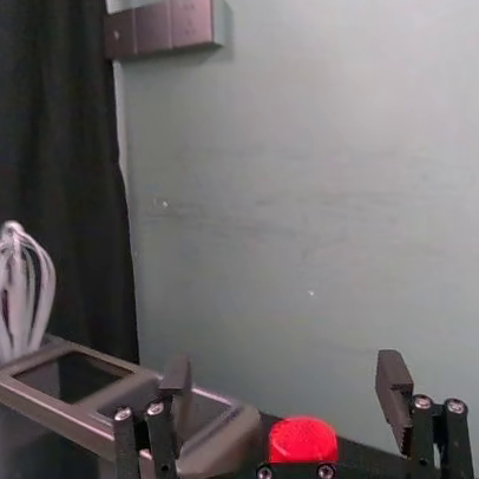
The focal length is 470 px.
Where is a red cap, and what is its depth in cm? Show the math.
Pixel: (302, 439)
Edges: (268, 440), (336, 438)
Size in pixels = sqrt((336 - 268)^2 + (440 - 438)^2) = 68 px
True size ≈ 2.9 cm
Distance from the camera = focal length * true size / size in pixels = 470 * 2.9 / 68 = 20.0 cm
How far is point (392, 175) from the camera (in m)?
0.71
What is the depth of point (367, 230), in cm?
74.3
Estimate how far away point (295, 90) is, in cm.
77.6
